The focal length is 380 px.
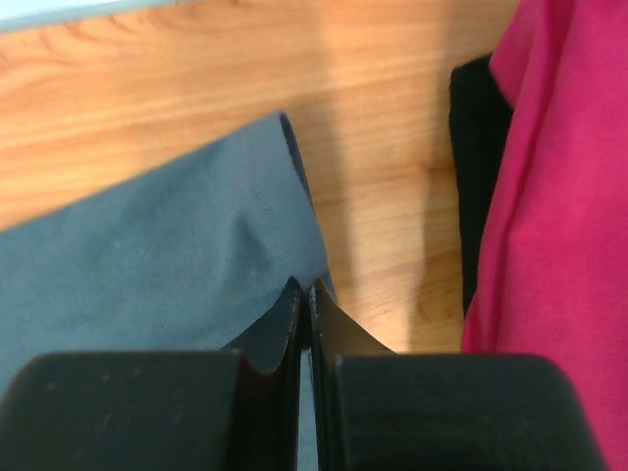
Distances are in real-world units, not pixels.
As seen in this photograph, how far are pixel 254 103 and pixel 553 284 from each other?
0.14m

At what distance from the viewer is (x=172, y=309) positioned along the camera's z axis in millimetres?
176

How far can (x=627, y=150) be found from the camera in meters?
0.11

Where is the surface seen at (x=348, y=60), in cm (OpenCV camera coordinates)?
(1.7, -7.7, 16.8)

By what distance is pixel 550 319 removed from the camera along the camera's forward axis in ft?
0.37

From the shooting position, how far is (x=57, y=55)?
16.7 cm

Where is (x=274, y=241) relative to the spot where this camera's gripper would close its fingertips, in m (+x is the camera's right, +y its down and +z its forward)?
(-0.015, -0.017, 0.019)

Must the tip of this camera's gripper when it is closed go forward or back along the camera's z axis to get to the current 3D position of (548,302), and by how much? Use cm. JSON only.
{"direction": "back", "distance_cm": 3.5}

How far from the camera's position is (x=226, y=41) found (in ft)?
0.55

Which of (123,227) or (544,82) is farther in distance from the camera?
(123,227)

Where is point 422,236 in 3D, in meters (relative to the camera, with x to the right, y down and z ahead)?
(0.052, 0.001, 0.176)

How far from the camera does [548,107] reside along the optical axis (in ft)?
0.36

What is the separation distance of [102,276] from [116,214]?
0.03 meters

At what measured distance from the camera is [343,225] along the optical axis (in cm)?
17.5

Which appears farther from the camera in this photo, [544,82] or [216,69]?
[216,69]

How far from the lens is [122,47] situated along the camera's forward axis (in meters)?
0.17

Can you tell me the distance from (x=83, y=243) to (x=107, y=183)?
0.03m

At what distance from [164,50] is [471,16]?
13.7cm

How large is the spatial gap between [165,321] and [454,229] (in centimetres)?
14.1

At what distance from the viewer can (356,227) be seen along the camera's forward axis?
175 mm

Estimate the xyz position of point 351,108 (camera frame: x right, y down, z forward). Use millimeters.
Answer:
(19, -56, 170)

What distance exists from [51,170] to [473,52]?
19.8 cm

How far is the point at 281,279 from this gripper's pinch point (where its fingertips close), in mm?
25

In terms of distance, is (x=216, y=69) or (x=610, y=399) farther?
(x=216, y=69)

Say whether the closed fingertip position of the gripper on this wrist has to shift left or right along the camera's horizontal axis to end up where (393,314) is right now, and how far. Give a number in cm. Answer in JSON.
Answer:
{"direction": "right", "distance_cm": 4.1}
